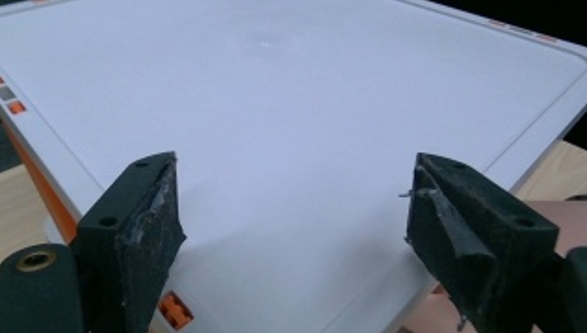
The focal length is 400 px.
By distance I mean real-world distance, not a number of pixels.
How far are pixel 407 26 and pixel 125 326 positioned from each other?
0.230m

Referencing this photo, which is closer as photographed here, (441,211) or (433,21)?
(441,211)

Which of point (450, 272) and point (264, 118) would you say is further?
point (264, 118)

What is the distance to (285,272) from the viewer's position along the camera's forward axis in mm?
114

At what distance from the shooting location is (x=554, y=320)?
0.068 metres

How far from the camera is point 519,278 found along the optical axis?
0.070m

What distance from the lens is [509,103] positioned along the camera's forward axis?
189 millimetres

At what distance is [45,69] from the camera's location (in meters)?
0.178

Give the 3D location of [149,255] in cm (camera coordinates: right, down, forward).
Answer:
(-2.8, 1.7, 7.6)

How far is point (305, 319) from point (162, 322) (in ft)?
0.100

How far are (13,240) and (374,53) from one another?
11.85 inches

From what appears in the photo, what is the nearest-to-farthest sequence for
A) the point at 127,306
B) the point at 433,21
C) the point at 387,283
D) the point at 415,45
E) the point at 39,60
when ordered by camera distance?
the point at 127,306
the point at 387,283
the point at 39,60
the point at 415,45
the point at 433,21

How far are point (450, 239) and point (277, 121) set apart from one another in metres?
0.099

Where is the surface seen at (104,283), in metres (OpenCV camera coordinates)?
(-0.032, 0.020, 0.066)

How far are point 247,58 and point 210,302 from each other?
0.143 m

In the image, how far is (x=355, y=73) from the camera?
200 mm

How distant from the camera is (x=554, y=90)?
201 mm

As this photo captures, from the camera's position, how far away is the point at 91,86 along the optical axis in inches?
6.78

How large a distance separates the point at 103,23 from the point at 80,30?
0.014 metres

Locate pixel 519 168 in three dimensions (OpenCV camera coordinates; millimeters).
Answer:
(77, 1, 144)

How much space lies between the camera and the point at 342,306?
0.091 meters

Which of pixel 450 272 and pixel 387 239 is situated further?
pixel 387 239

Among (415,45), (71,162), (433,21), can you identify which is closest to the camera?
(71,162)
